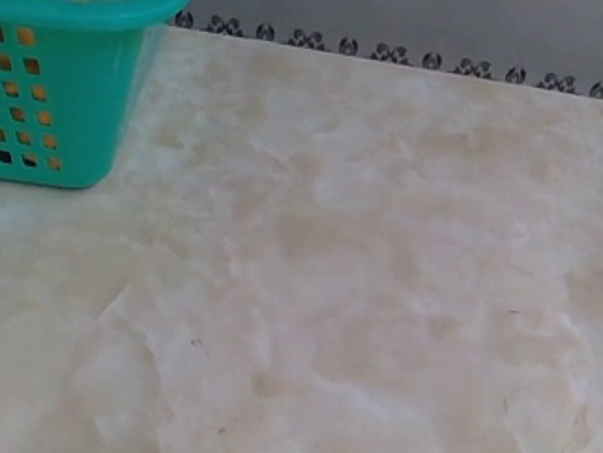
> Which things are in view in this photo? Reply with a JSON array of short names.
["green plastic basket", "pale marbled surface", "grey surface with a dark patterned border"]
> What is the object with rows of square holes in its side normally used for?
It is normally used for holding, storing or carrying things.
> Give the depth of the spot at (102,266) relative to the camera. Measure in cm.
29.6
> How far is the pale marbled counter located at (379,332) from me, looking through this camera in cm?
29.1
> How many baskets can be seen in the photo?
There is one basket in the photo.
> closer one? the spot at (313,307) / the spot at (173,66)
spot at (313,307)
